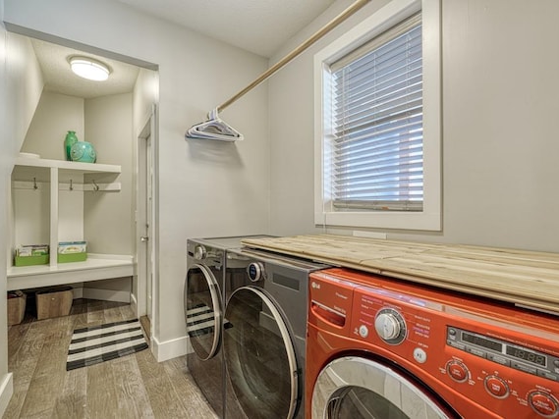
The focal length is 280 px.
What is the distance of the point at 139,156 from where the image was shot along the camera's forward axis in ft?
10.0

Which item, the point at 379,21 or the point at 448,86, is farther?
the point at 379,21

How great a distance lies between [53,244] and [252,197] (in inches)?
93.6

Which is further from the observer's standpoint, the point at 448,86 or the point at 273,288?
the point at 448,86

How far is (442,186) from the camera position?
138cm

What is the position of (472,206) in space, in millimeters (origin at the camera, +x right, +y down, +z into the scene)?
(868, -13, 1271)

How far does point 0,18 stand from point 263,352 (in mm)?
2267

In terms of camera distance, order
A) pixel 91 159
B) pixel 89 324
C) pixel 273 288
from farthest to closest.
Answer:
pixel 91 159 → pixel 89 324 → pixel 273 288

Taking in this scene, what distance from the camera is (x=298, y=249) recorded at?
1154mm

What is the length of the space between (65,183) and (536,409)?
14.7 ft

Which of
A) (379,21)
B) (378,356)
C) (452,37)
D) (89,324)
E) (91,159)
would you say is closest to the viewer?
(378,356)

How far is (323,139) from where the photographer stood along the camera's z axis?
2028 mm

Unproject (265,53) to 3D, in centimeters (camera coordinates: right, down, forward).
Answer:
(-13, -143, 258)

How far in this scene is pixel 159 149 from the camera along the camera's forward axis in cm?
211

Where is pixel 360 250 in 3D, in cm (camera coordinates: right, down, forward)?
(33, 17, 116)

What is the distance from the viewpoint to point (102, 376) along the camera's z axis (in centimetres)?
195

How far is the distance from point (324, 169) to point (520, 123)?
1104 millimetres

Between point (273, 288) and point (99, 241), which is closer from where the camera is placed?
point (273, 288)

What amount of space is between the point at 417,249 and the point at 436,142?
57cm

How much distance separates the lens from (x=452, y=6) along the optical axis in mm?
1330

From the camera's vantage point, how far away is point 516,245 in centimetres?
114

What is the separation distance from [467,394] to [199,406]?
5.27ft

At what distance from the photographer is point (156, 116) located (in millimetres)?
2170
